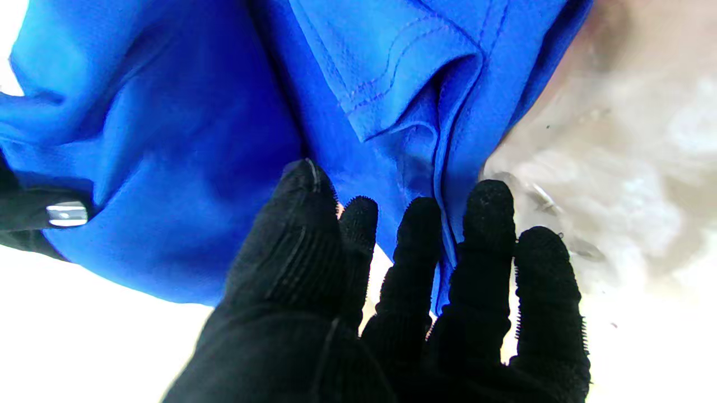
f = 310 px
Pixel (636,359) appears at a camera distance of 4.8 inches.
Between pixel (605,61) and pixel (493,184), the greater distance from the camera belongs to pixel (493,184).
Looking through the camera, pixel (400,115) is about 4.7 inches away.
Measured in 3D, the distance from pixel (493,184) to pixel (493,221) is 0.5 inches.
